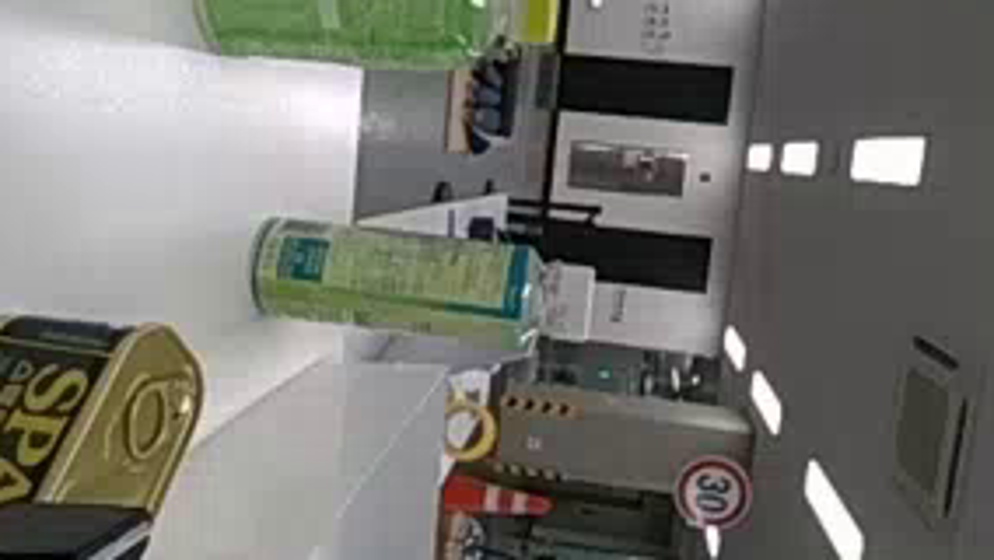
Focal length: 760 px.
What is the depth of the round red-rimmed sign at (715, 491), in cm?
462.2
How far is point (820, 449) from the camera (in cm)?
564.3
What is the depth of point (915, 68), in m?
4.720
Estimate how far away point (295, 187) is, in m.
0.455
